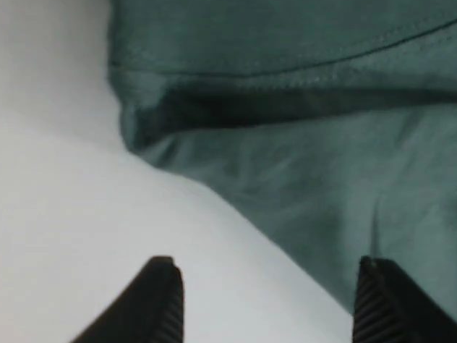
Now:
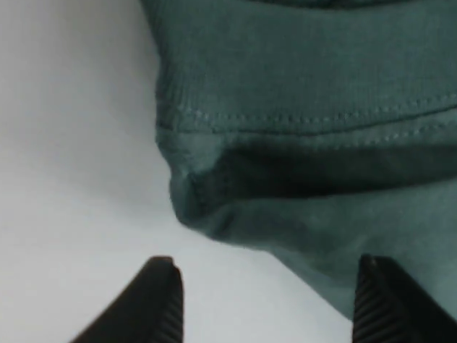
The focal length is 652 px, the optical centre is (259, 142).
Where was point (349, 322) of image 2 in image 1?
[280, 243]
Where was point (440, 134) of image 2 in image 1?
[356, 75]
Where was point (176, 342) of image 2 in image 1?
on the gripper
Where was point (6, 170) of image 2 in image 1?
out of view
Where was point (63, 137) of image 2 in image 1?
[22, 76]
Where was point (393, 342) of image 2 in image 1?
on the gripper
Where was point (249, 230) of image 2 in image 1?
[193, 159]
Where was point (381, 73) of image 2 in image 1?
[307, 21]
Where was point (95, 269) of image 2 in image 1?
[53, 198]
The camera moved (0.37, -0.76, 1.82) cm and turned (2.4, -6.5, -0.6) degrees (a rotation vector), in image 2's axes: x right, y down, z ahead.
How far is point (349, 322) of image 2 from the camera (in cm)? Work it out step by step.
In image 1: (280, 243)
Lens distortion: small
Corrected for the turn = (280, 243) rotated by (-2.4, 6.5, 0.6) degrees = (354, 273)
Shift in y = 273 - 322 = -49 px
Pixels from centre = 273 - 142 = 131 px
Depth = (focal length * move down - pixels from centre * move ahead) / shift = (652 * (-0.76) - 131 * 1.82) / (-49) = (-495.52 - 238.42) / (-49) = -733.94 / (-49) = 15.0 cm
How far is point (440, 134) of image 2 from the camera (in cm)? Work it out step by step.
In image 1: (356, 75)
Lens distortion: small
Corrected for the turn = (356, 75) rotated by (-2.4, 6.5, 0.6) degrees = (433, 103)
Shift in y = 103 - 134 = -31 px
Pixels from centre = 103 - 142 = -39 px
Depth = (focal length * move down - pixels from centre * move ahead) / shift = (652 * (-0.76) - (-39) * 1.82) / (-31) = (-495.52 - (-70.98)) / (-31) = -424.54 / (-31) = 13.7 cm
